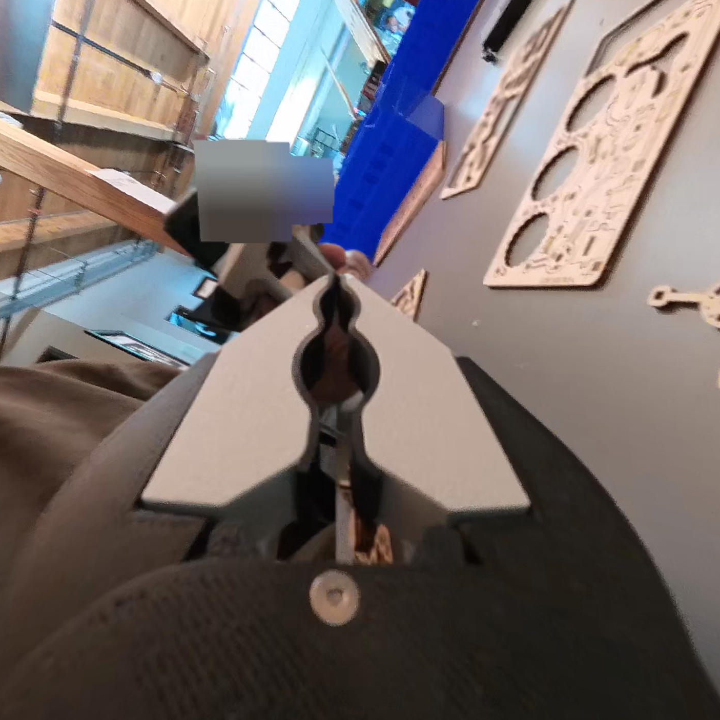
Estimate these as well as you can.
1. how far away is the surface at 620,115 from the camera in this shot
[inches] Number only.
7.5
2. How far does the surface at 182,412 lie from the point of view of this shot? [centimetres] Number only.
7.9
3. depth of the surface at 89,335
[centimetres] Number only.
100.6
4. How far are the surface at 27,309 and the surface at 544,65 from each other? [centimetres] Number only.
482.4
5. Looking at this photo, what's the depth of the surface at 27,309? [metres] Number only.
3.755
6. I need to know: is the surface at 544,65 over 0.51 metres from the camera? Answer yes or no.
No.
